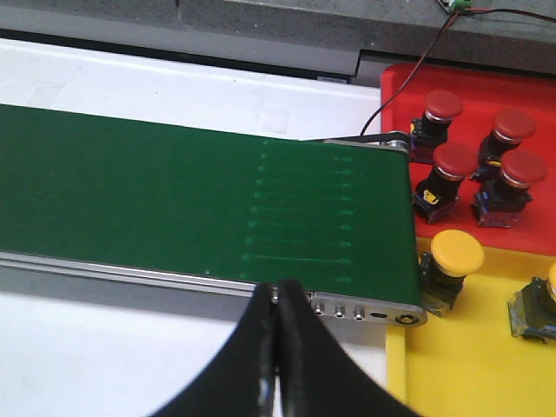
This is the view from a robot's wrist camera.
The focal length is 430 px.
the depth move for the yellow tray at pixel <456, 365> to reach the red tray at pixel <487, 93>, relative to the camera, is farther
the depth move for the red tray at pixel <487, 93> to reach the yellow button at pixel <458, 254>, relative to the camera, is closer
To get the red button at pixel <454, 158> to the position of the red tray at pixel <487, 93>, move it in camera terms 11 cm right, 9 cm up and 16 cm forward.
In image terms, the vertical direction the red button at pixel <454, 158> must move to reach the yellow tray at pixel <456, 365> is down.
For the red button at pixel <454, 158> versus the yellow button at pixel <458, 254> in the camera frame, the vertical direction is up.
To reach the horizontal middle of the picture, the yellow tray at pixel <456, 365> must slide left.
